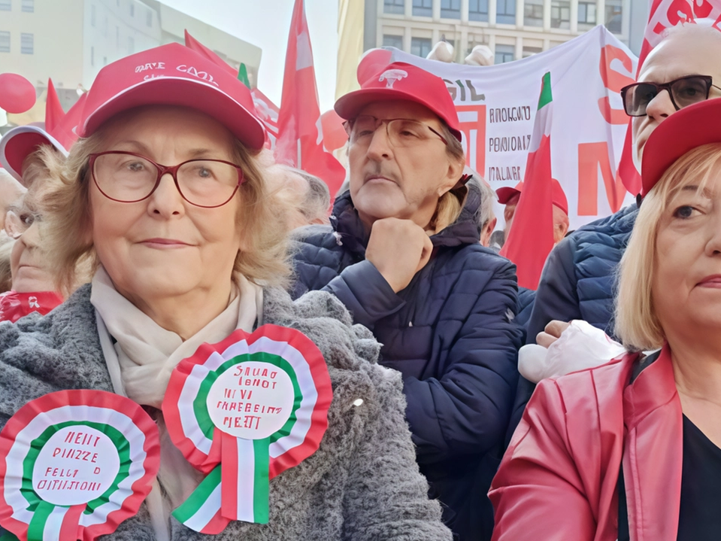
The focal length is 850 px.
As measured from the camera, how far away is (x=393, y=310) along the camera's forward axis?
229 centimetres

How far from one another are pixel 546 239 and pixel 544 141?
0.54 metres

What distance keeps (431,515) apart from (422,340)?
77 cm

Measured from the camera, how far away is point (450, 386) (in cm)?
222

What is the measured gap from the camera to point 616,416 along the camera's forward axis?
1.78 meters

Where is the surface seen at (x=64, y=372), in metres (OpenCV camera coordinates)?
(-0.58, 0.20, 1.71)

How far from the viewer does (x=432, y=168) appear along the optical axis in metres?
2.69

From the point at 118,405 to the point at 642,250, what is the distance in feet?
3.92

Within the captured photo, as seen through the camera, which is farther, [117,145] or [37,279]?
[37,279]

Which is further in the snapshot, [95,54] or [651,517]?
[95,54]

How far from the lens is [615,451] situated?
1.73 m

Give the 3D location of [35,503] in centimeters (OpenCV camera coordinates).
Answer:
(-59, 42, 159)

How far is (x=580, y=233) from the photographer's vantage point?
2644 millimetres

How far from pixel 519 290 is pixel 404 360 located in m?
0.83

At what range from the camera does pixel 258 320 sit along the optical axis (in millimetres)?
1905

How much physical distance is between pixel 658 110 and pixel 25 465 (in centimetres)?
205

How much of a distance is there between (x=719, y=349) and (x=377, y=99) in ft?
4.36

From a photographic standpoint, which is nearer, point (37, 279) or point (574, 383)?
point (574, 383)

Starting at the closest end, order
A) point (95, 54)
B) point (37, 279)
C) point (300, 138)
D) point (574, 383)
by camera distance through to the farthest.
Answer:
point (574, 383) < point (37, 279) < point (300, 138) < point (95, 54)

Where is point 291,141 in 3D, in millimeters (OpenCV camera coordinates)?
(-522, -978, 6494)

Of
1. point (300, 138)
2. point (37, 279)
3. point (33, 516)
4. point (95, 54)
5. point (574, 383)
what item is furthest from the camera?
point (95, 54)

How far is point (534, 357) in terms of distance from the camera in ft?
7.23

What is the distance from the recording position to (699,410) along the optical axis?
1.83 meters
